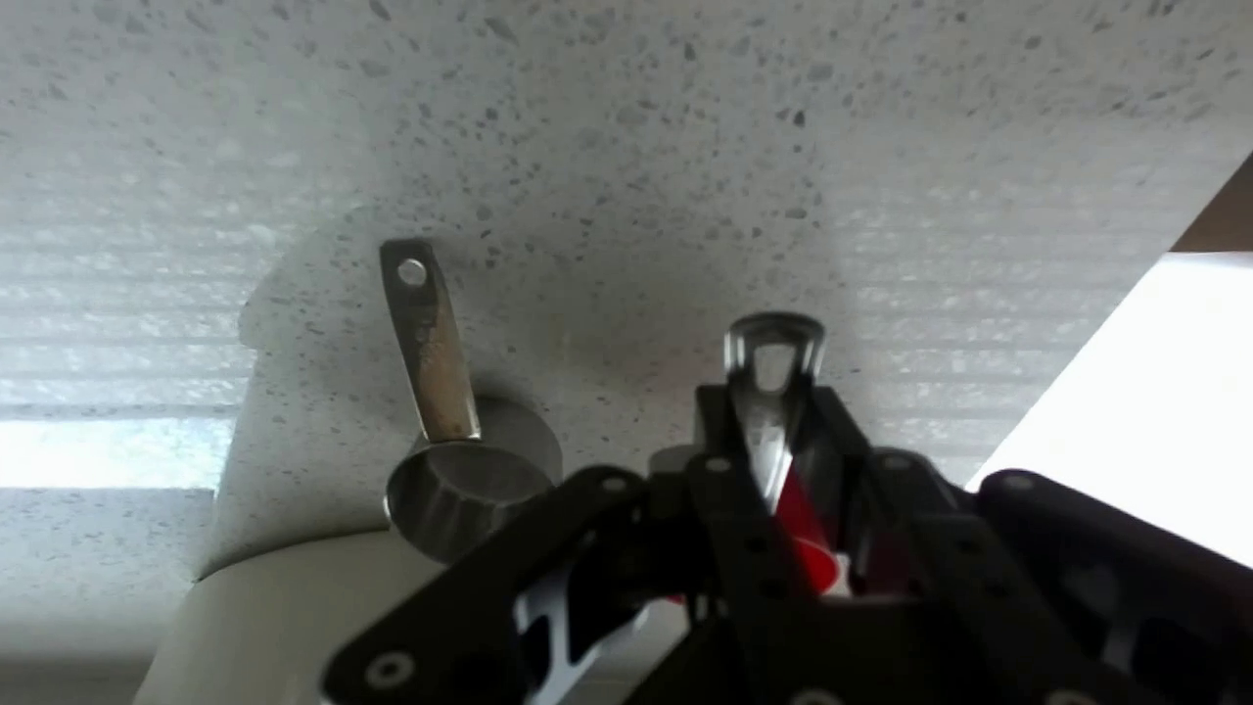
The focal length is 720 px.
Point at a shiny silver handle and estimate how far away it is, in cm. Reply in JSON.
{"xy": [415, 292], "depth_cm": 20.3}
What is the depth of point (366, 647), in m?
0.085
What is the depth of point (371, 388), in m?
0.255
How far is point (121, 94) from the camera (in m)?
0.161
